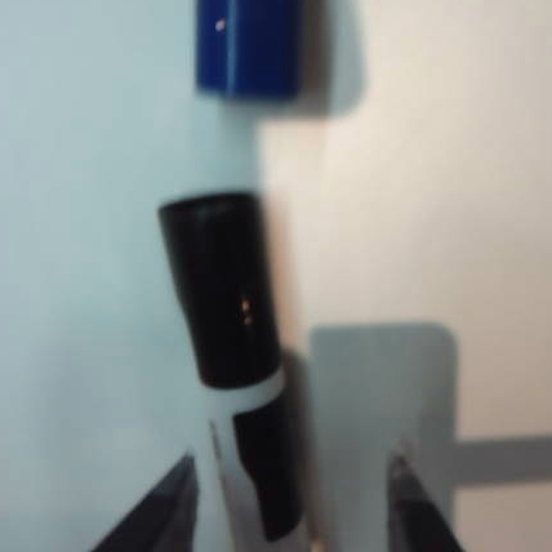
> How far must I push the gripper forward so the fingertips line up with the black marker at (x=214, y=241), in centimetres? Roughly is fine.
2 cm ahead.
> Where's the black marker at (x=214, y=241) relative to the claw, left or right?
The answer is left.
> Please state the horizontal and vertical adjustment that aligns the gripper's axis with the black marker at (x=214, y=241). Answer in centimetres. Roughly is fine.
It's 1 cm to the left and 3 cm up in the gripper's frame.
